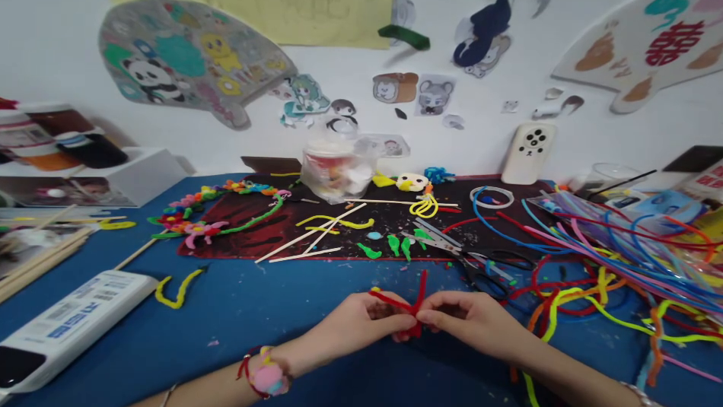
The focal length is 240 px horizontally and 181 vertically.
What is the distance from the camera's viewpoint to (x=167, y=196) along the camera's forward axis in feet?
1.883

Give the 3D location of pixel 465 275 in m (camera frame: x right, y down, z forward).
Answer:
(0.151, 0.139, 0.324)

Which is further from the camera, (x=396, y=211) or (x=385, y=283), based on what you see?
(x=396, y=211)

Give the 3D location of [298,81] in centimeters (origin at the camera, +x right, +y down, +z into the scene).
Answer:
(-11.0, -29.0, 48.0)

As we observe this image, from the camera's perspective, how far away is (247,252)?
38.5 centimetres

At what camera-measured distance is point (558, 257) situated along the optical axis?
350mm

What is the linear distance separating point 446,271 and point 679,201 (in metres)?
0.522

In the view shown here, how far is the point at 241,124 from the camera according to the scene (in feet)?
1.812

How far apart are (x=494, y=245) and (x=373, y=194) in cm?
27.0

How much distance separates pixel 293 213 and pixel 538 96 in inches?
21.55

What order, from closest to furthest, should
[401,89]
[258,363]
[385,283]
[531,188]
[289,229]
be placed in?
[258,363]
[385,283]
[289,229]
[401,89]
[531,188]

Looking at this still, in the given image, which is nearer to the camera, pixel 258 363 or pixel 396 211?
pixel 258 363

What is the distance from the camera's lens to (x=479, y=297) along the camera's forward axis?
0.223 metres

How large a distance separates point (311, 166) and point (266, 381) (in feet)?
1.238

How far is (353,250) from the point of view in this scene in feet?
1.246

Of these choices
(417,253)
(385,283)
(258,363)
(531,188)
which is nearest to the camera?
(258,363)

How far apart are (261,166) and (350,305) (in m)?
0.513

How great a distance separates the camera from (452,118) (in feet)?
1.652

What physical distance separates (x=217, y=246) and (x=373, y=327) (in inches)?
12.17

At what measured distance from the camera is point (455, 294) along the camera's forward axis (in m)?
0.235

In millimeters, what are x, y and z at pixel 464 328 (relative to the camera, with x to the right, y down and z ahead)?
(95, 154, 201)

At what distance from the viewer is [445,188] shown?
0.547m
